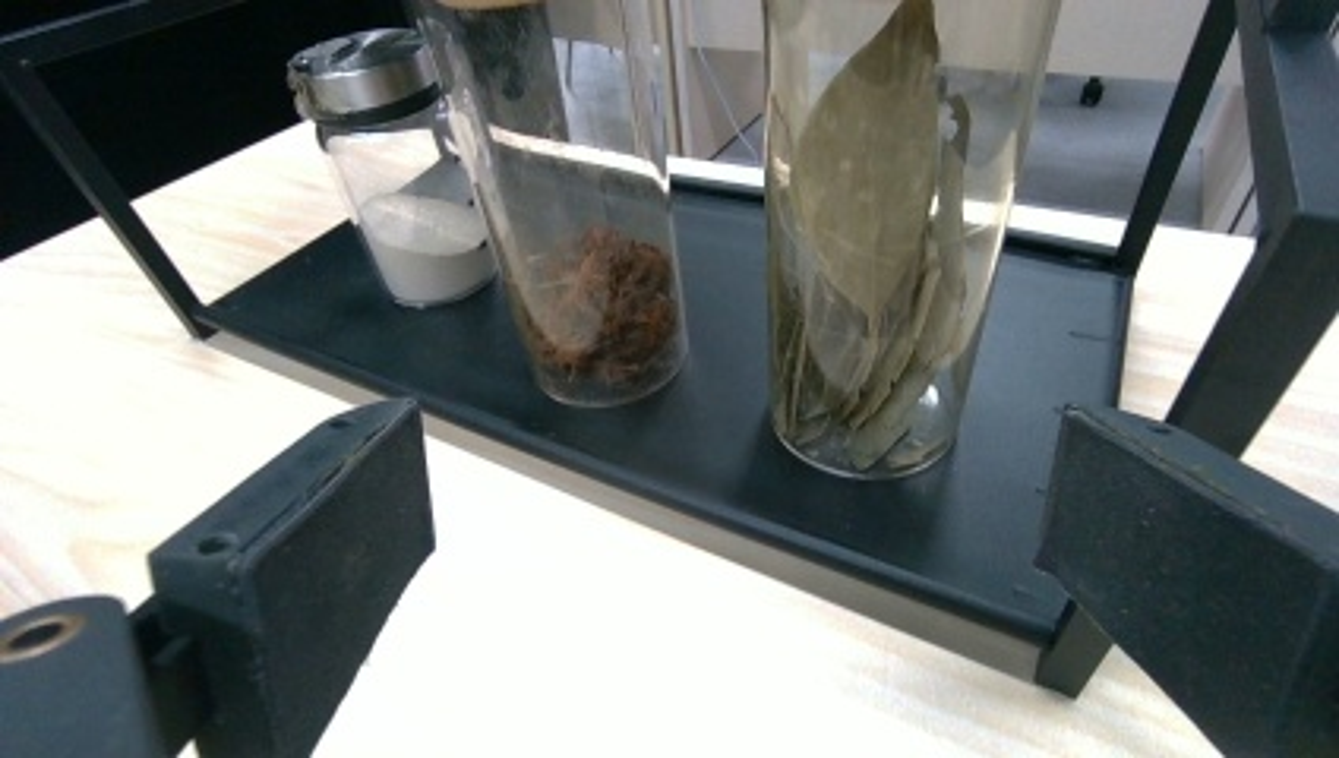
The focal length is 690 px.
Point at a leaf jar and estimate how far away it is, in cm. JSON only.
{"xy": [904, 77], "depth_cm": 14.2}
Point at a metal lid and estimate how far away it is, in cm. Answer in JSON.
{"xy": [361, 74], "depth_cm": 25.4}
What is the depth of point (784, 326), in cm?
20.7
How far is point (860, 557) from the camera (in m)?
0.195
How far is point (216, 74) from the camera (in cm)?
97.0
